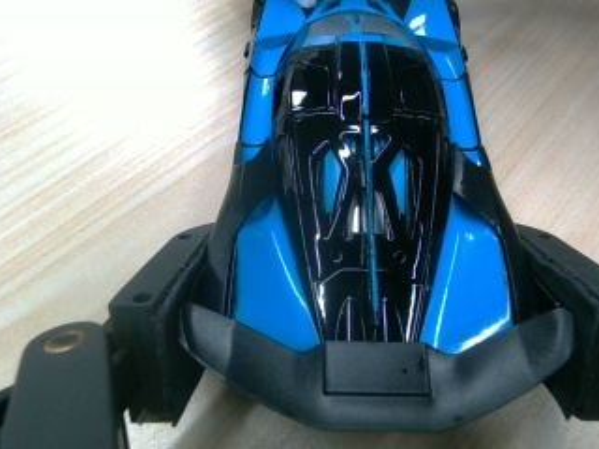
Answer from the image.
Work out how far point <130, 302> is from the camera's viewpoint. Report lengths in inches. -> 2.5 in
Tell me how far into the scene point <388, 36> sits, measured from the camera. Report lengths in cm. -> 10.0 cm
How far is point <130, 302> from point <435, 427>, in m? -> 0.050 m
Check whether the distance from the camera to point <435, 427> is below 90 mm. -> yes
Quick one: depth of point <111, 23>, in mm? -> 169 mm
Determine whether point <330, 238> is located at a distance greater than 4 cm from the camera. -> yes
